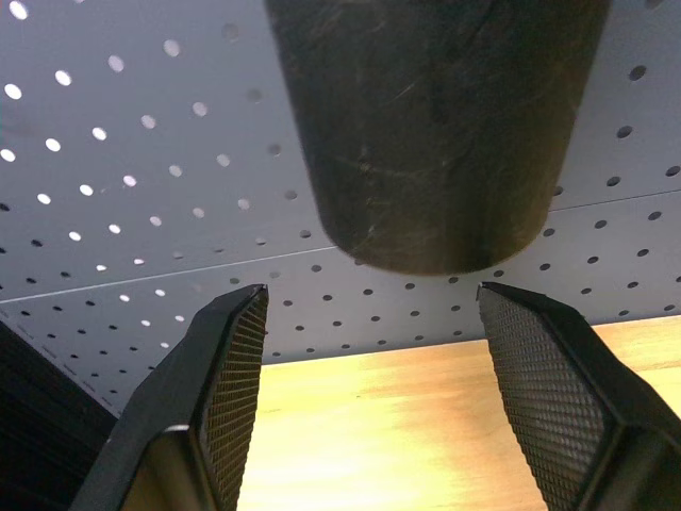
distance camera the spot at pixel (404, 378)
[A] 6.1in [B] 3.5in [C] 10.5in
[C]
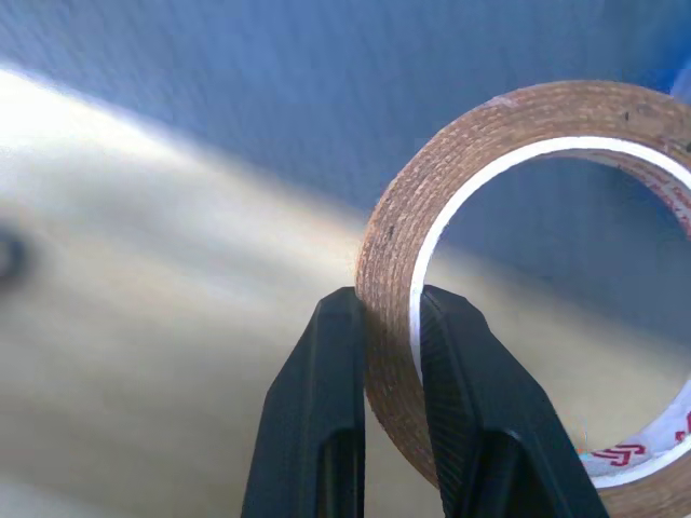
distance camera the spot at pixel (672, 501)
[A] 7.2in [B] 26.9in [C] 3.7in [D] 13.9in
[C]
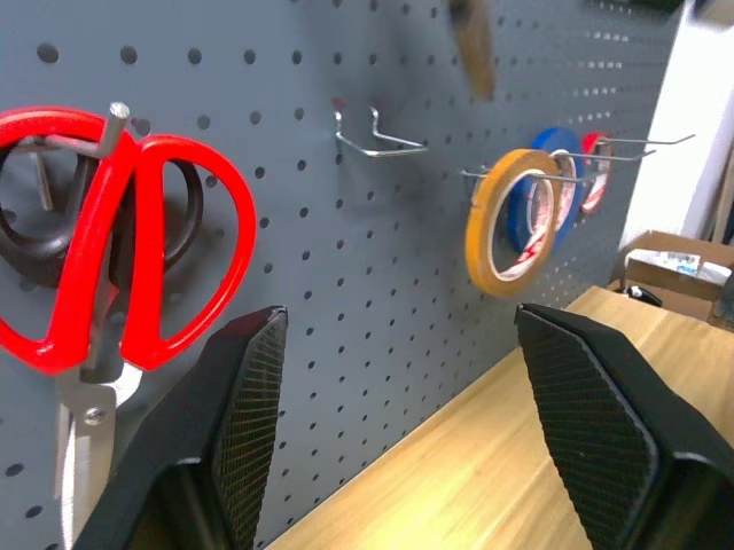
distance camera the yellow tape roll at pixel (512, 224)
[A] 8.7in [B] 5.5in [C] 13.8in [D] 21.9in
[C]
